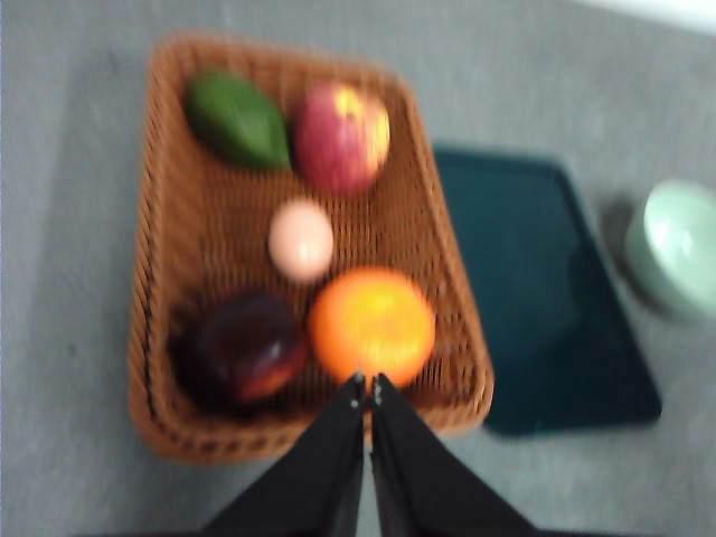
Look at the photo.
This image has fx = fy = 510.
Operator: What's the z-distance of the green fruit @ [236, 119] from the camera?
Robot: 34.3 centimeters
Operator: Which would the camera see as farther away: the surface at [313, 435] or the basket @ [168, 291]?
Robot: the basket @ [168, 291]
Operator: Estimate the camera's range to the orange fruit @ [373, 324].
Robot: 28.7 centimeters
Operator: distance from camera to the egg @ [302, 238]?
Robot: 32.5 centimeters
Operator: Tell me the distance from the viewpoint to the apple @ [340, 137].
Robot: 34.4 centimeters
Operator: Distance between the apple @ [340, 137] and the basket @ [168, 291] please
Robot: 15.0 centimeters
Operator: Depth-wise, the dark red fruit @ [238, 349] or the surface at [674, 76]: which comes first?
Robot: the dark red fruit @ [238, 349]
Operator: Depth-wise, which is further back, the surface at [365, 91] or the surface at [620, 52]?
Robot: the surface at [620, 52]
